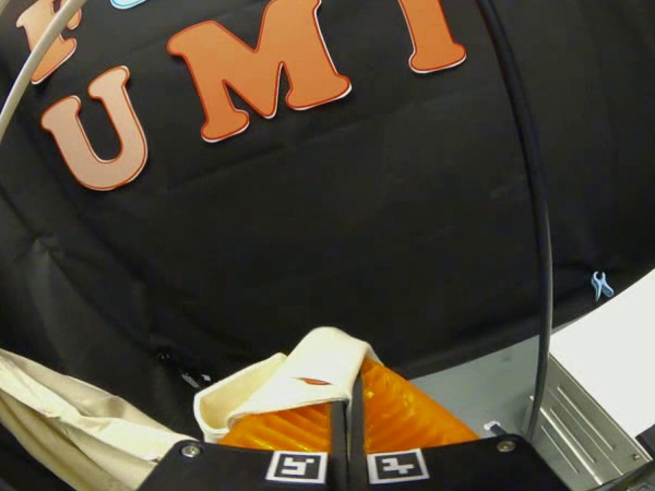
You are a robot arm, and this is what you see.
What is the direct line distance between the slim black rail near (x=530, y=158) and point (x=248, y=130), in centimeters?
63.9 cm.
What is the direct line distance between point (x=467, y=277) and point (x=520, y=264), in centimeters?
20.8 cm.
What is the direct line distance between point (x=472, y=190) and point (x=567, y=205), in centimeters?
39.3 cm.
What is the direct line distance between point (x=200, y=252) and point (x=587, y=8), in centimeters?
144.1 cm.
Tell me how far into the scene the slim black rail near (x=530, y=158) sits, measured from the camera. Use centimeters.
33.1 cm.
Say whether point (x=200, y=252) is located less than 40 cm from the camera that shot this.
No.
does the camera sit more than 50 cm from point (x=567, y=205)
Yes.
Find the depth of point (x=472, y=190). Use centimeters.
89.0 cm.
